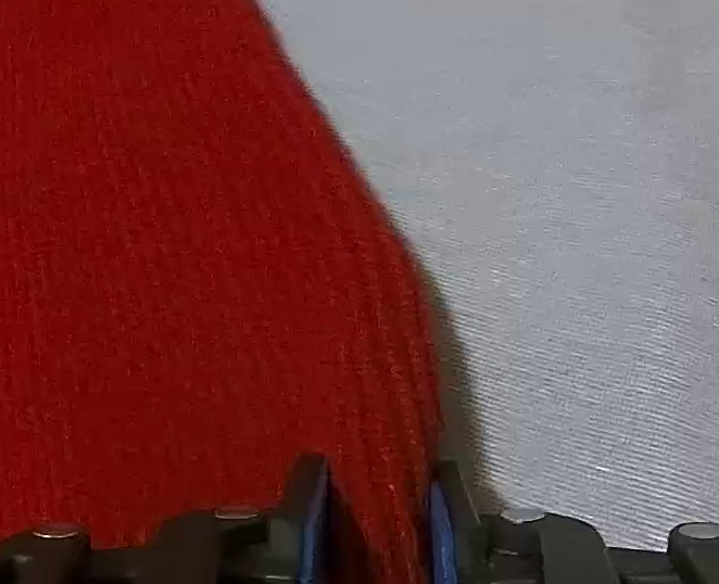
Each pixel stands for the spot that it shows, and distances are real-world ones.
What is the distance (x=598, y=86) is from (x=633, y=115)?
0.048 ft

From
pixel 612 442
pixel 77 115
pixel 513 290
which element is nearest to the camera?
pixel 612 442

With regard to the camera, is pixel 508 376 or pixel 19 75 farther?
pixel 19 75

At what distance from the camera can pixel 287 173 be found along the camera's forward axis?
19.4 cm

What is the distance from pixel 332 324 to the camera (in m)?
0.17

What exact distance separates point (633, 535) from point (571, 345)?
0.05 meters

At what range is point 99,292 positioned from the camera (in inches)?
7.48

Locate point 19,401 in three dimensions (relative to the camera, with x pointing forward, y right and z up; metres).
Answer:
(0.181, -0.081, -0.026)

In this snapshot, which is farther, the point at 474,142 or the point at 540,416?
the point at 474,142

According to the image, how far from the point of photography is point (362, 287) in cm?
17.0

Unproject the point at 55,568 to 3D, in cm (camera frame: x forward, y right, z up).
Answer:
(8.0, -3.3, -3.0)

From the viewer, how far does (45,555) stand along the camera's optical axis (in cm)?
8.3

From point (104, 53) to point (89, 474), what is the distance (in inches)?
5.45

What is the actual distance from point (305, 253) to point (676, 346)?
0.282ft

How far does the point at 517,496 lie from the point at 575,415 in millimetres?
22

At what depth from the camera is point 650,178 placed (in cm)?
19.8

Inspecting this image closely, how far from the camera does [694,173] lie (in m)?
0.20

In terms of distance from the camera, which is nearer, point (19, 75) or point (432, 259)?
point (432, 259)

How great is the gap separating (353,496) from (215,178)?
0.306 feet

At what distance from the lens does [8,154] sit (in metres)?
0.23

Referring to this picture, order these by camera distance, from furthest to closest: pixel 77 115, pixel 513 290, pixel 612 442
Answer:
pixel 77 115 → pixel 513 290 → pixel 612 442

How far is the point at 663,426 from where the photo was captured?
0.17 meters

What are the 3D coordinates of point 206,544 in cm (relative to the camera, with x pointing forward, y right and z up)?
(9.0, -1.8, -2.9)
